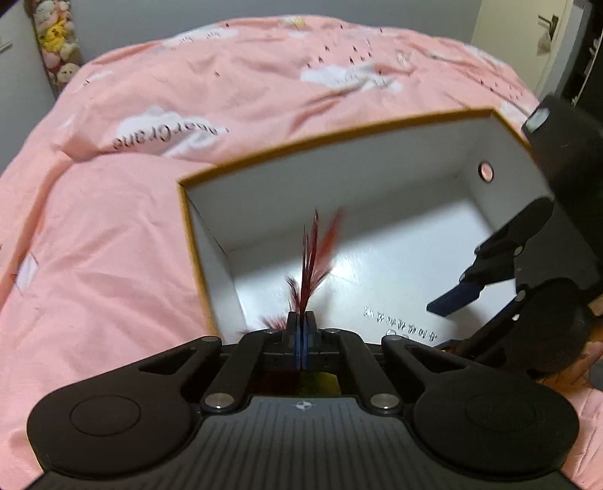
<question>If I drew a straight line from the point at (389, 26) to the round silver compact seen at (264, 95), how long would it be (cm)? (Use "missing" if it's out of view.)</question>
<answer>missing</answer>
